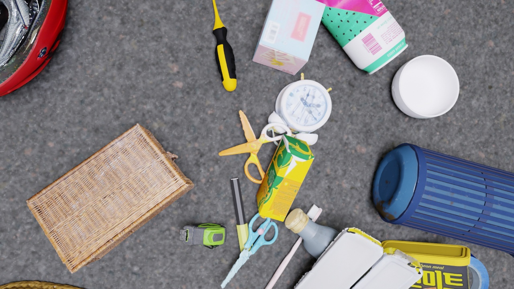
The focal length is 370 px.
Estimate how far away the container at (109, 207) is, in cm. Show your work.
Edges: (48, 238), (170, 154)
Actual span ≈ 21.4 cm
Span in the image = sqrt((170 - 48)^2 + (238 - 154)^2) = 148 px
Distance = focal length * actual span / span in the image = 370 * 21.4 / 148 = 53.5 cm
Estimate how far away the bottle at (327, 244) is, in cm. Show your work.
Edges: (285, 219), (382, 254)
Actual span ≈ 16.1 cm
Span in the image = sqrt((382 - 285)^2 + (254 - 219)^2) = 103 px
Distance = focal length * actual span / span in the image = 370 * 16.1 / 103 = 57.8 cm
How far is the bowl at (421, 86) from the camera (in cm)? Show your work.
Edges: (391, 86), (459, 86)
Actual span ≈ 11.6 cm
Span in the image = 459 - 391 = 68 px
Distance = focal length * actual span / span in the image = 370 * 11.6 / 68 = 63.1 cm
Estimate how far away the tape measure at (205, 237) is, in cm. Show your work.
Edges: (180, 232), (225, 237)
Actual span ≈ 7.1 cm
Span in the image = sqrt((225 - 180)^2 + (237 - 232)^2) = 45 px
Distance = focal length * actual span / span in the image = 370 * 7.1 / 45 = 58.4 cm
